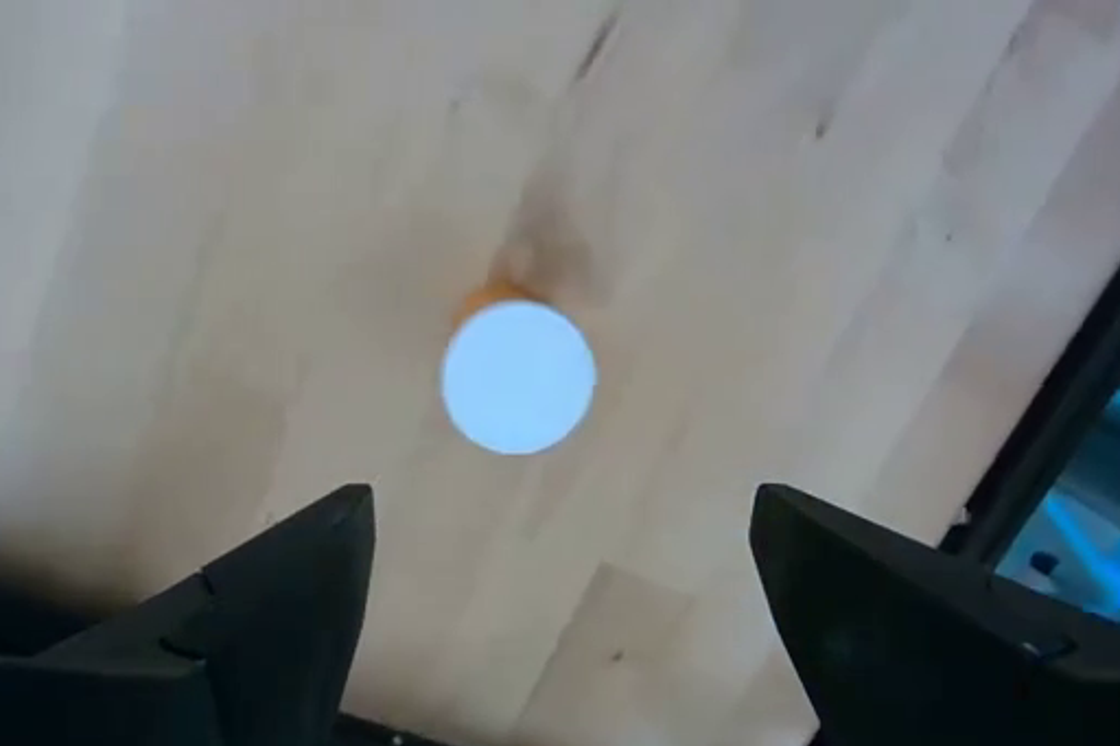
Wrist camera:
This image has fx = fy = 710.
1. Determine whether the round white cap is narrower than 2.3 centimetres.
no
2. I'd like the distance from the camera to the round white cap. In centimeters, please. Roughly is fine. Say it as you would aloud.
twenty-one centimetres
